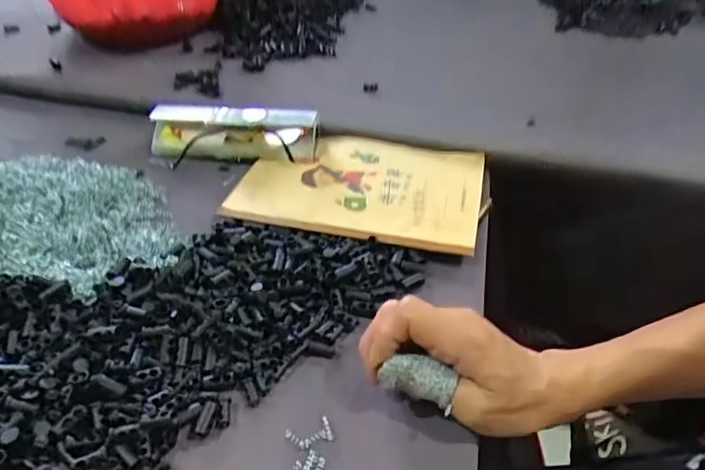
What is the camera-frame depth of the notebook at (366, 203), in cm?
47.9
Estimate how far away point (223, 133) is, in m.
0.487
